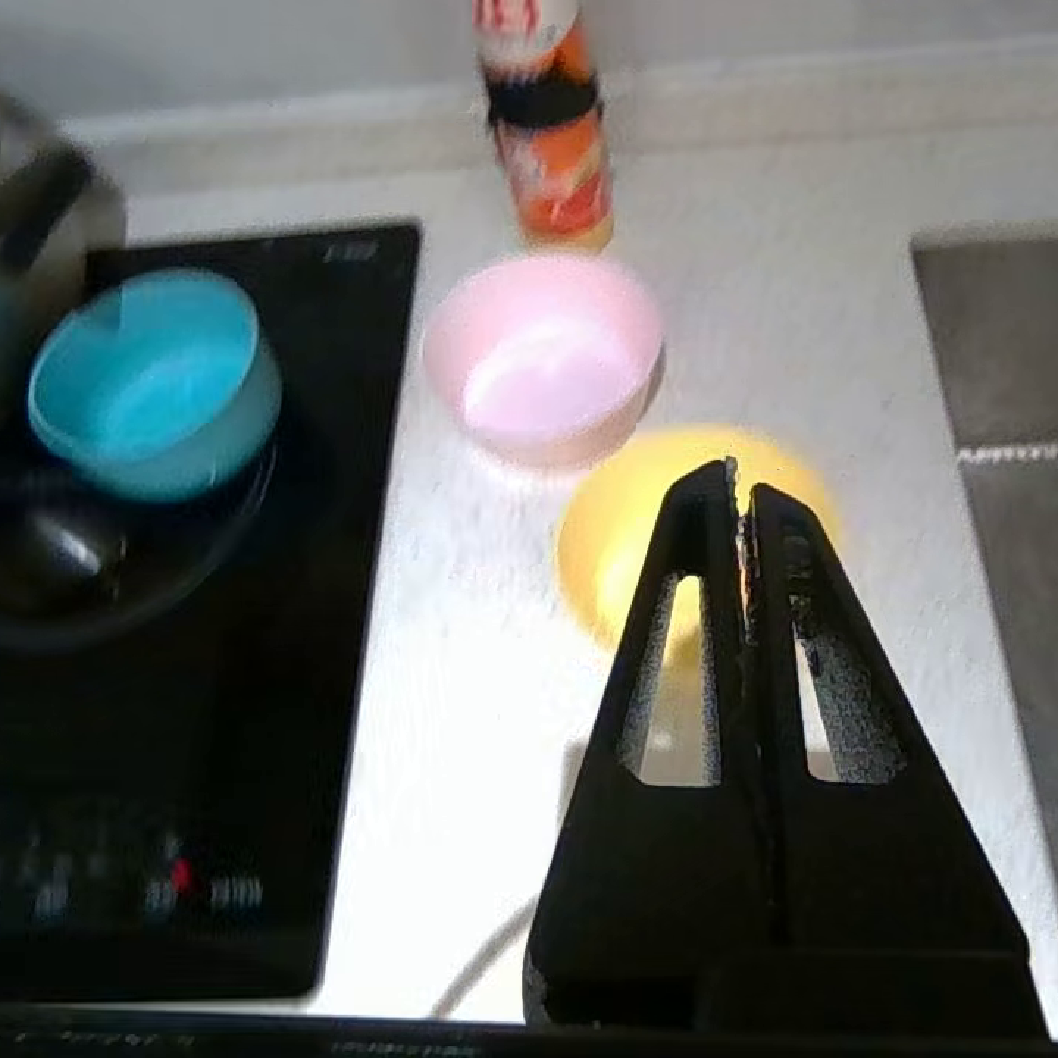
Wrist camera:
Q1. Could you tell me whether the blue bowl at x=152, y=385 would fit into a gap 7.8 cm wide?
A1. no

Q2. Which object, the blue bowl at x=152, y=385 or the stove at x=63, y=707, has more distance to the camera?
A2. blue bowl

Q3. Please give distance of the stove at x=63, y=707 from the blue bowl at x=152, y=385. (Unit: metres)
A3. 0.176

